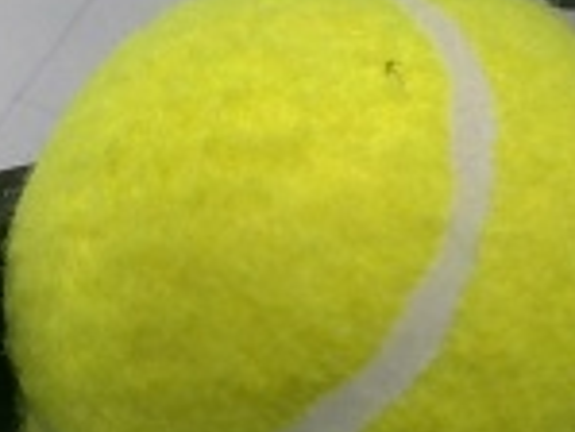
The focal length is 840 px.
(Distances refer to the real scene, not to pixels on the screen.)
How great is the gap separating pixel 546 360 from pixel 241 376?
0.02m

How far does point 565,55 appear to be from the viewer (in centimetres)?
6.0

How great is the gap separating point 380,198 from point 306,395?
0.041ft

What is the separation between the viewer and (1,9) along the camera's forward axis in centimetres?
20.3

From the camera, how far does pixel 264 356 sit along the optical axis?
0.05 metres

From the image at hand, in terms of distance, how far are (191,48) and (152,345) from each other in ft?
0.07

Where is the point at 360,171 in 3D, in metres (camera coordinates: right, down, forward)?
(0.004, -0.003, 0.051)

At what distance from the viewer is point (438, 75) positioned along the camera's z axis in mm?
54

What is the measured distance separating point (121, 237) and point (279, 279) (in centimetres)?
1.1

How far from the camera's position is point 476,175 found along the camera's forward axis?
51mm

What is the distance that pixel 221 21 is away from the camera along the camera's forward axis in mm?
59

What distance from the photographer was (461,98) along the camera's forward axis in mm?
54

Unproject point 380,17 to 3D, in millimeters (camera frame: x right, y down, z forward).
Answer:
(6, -13, 58)

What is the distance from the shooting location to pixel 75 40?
0.20 metres

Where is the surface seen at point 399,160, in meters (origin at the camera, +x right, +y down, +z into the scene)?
(0.007, -0.003, 0.051)

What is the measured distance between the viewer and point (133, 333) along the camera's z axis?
0.05 meters

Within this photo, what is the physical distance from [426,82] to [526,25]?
0.040 ft
